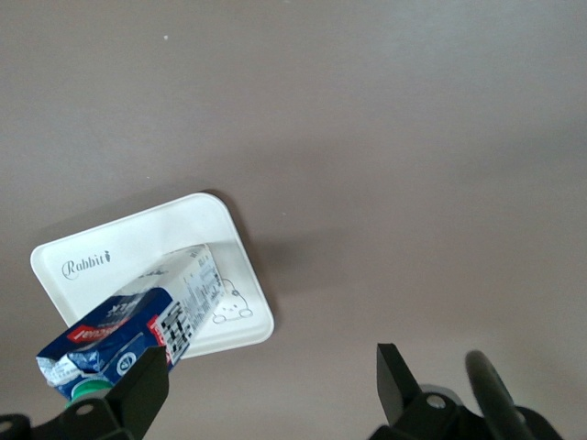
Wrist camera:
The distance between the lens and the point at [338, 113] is 0.378 m.
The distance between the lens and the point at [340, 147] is 0.390 m.
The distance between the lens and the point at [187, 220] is 0.442 m.
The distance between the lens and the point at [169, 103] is 0.400 m.
